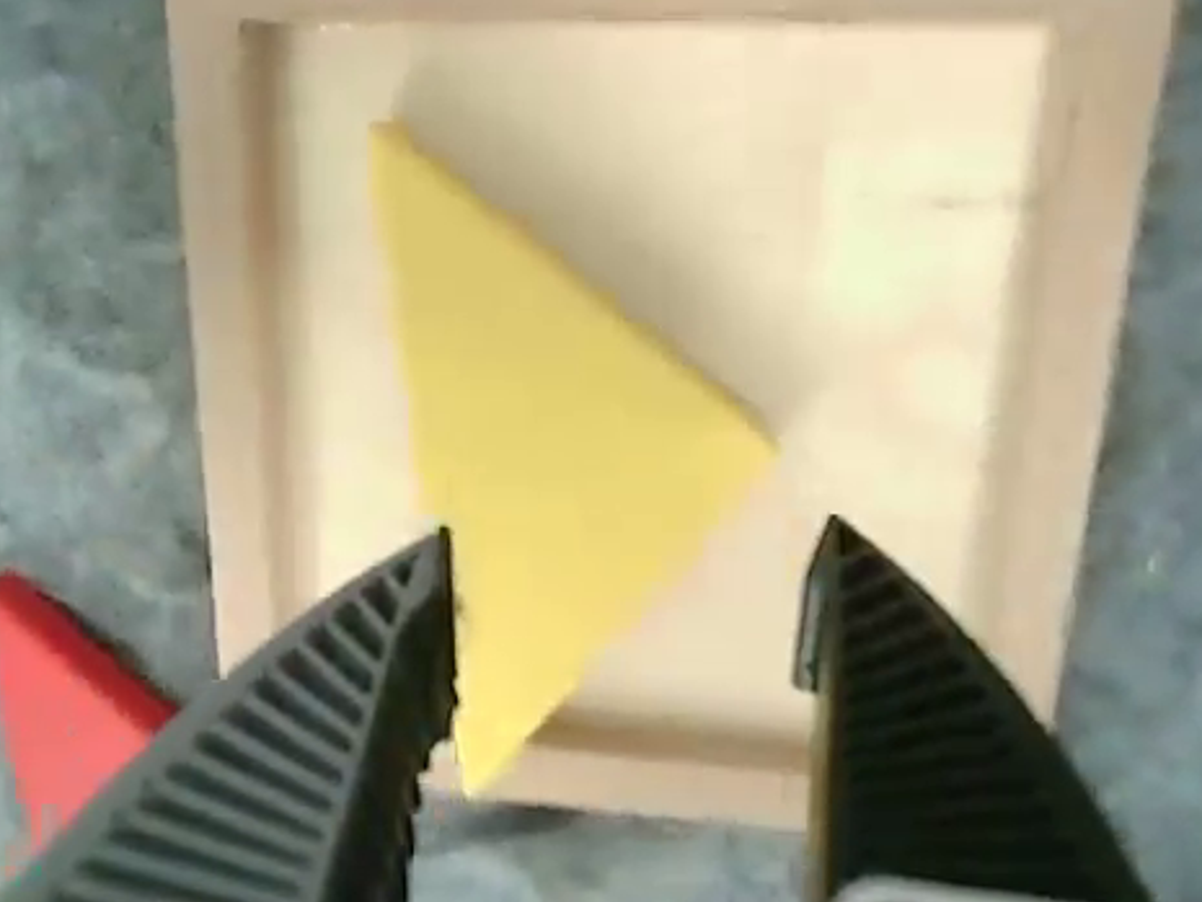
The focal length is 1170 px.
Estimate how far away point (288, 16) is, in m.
0.143
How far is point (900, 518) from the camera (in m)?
0.156
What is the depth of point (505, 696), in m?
0.167
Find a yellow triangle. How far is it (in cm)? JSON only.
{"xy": [557, 435], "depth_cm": 15.4}
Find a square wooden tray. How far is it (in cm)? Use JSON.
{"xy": [1097, 277], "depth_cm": 13.9}
